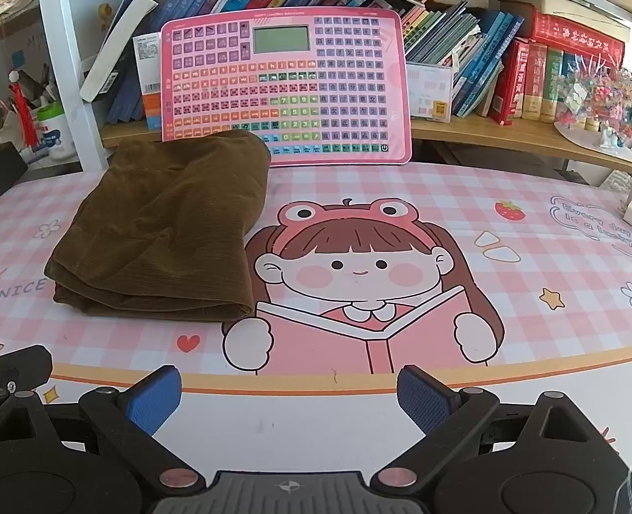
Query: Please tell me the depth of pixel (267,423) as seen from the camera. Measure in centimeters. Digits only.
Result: 19.4
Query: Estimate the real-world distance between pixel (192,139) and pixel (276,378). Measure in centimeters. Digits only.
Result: 26.6
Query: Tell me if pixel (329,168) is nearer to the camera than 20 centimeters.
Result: no
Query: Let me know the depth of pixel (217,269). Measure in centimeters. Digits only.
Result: 23.6
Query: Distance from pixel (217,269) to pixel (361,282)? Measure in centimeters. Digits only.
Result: 11.1
